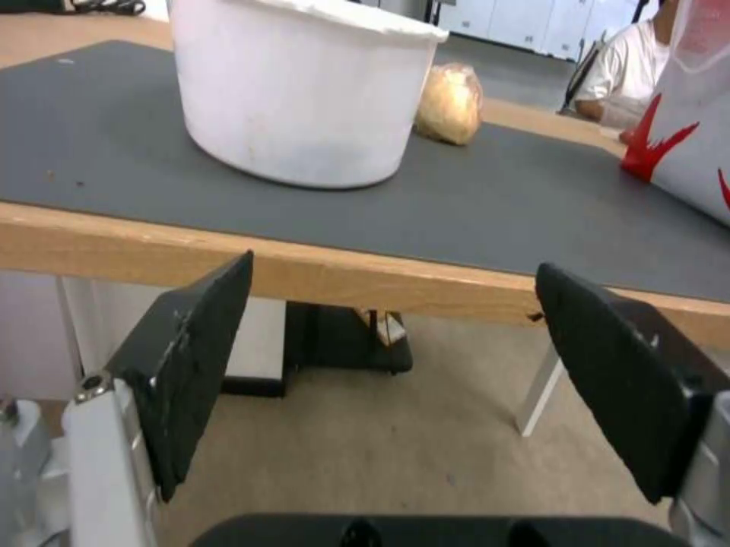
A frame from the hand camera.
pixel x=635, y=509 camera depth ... 1.131 meters.
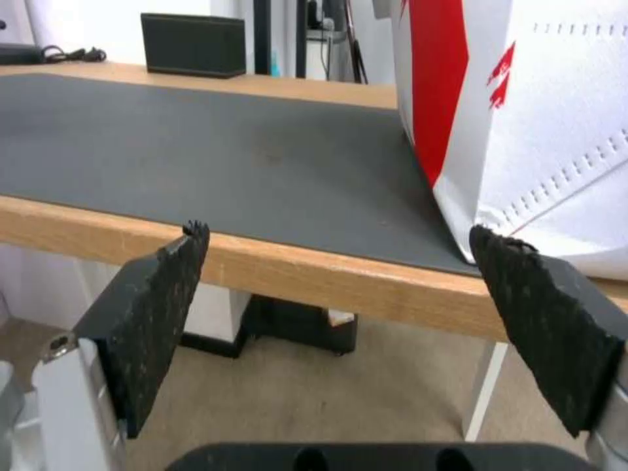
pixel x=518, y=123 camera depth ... 0.182 meters.
